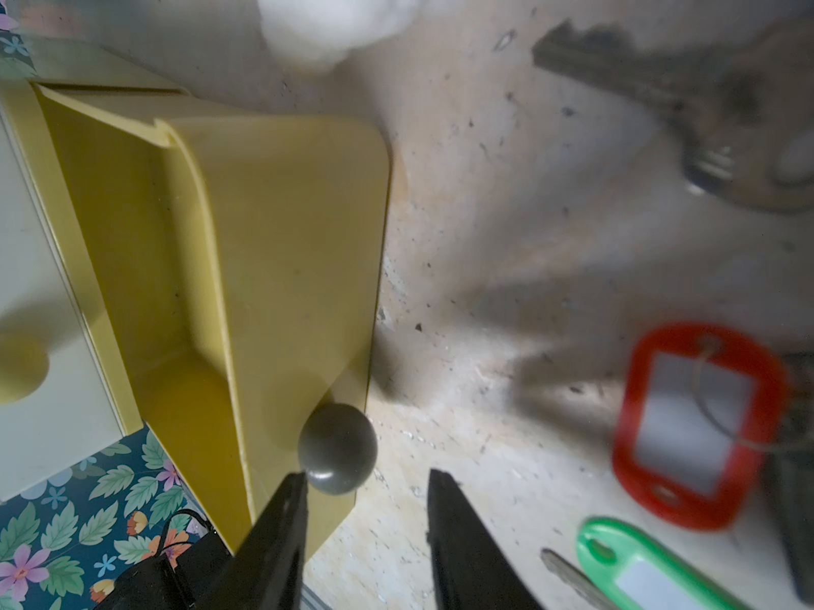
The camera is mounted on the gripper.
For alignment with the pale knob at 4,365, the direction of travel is left.
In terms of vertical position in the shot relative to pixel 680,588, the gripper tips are further up.
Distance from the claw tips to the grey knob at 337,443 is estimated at 0.7 in.
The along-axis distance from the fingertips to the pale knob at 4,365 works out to 2.1 in.
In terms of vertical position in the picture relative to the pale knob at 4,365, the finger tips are further down.
